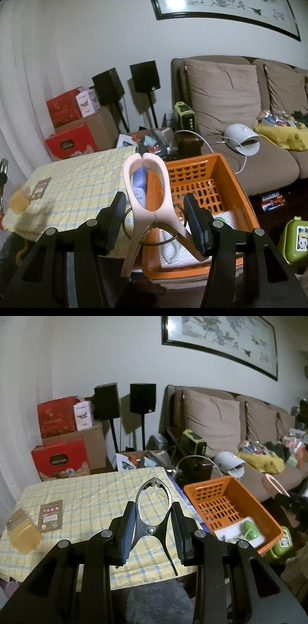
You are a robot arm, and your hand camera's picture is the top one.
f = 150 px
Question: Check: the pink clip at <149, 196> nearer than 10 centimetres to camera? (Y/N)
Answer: N

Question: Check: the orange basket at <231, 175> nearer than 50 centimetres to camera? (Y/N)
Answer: Y

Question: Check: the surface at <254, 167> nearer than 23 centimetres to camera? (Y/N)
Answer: N

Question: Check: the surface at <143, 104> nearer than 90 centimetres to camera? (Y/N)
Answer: N

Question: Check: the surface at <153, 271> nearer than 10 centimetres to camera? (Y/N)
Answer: N

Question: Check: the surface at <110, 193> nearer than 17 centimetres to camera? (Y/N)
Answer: N

